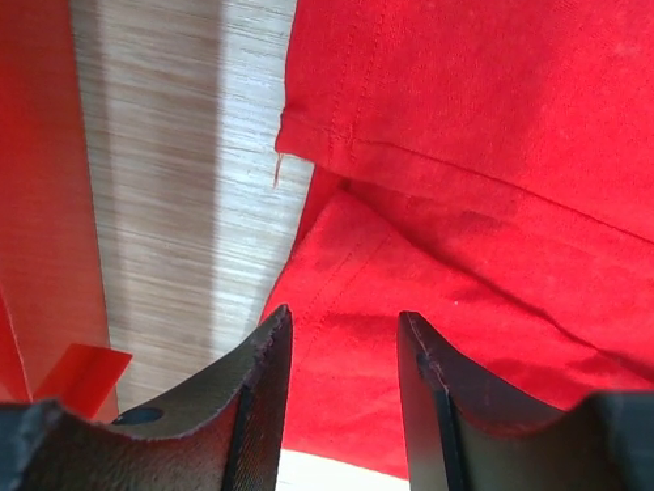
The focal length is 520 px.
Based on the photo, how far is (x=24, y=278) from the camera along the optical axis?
13.8cm

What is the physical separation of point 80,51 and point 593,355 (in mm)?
187

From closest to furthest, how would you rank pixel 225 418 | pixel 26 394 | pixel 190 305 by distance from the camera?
1. pixel 225 418
2. pixel 26 394
3. pixel 190 305

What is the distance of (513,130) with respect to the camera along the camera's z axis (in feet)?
0.442

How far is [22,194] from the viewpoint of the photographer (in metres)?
0.131

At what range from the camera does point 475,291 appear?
6.42 inches

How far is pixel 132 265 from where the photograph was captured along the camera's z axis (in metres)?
0.189

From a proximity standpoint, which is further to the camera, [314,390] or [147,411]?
[314,390]

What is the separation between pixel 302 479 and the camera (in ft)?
0.793

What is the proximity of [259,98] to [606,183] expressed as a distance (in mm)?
100

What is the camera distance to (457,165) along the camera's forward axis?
142 mm

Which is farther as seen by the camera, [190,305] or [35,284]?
[190,305]

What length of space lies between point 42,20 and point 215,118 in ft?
0.154

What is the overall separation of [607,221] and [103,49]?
0.151 metres

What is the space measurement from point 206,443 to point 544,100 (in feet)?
0.379

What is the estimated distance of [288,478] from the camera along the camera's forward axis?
0.234 meters

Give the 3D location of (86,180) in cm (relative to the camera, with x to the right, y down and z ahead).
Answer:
(-7.6, -2.1, 16.8)

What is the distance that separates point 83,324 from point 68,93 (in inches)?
3.18

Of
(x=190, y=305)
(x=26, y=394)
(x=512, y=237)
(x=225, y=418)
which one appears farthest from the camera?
(x=190, y=305)

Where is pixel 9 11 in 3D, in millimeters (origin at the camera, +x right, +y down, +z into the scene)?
(-68, -51, 115)

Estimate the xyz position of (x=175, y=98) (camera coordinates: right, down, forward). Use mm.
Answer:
(-44, -42, 152)

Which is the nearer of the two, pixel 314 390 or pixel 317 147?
pixel 317 147

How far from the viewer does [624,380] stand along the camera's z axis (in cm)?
16.7
